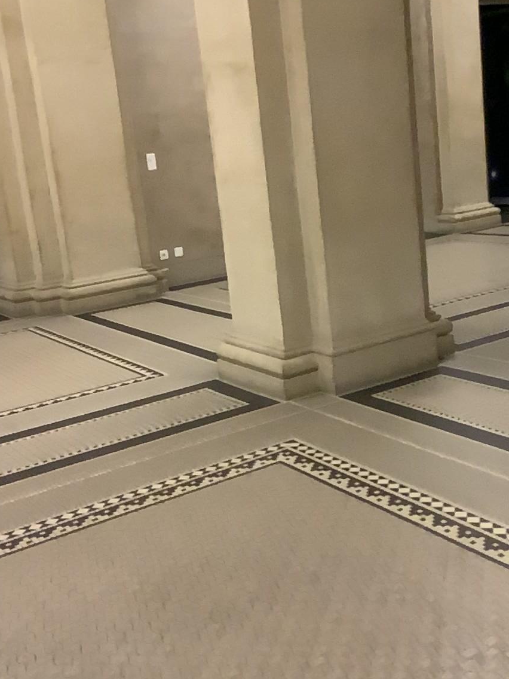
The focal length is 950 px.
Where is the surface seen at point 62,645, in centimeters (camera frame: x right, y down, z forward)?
(-54, 87, 276)

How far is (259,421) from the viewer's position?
455cm

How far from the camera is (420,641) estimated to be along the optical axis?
8.37ft

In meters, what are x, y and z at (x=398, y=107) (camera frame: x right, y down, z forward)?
(0.75, -1.21, 4.87)

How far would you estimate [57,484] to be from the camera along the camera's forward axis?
402 cm

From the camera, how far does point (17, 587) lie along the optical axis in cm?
315

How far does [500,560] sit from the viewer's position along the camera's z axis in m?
2.93

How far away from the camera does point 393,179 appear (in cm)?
491

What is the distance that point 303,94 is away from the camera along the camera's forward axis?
459cm

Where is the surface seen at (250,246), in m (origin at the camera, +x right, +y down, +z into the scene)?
(-0.02, -0.49, 4.99)

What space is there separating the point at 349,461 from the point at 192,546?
89cm

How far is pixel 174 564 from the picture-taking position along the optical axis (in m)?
3.16

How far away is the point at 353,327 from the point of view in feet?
16.2
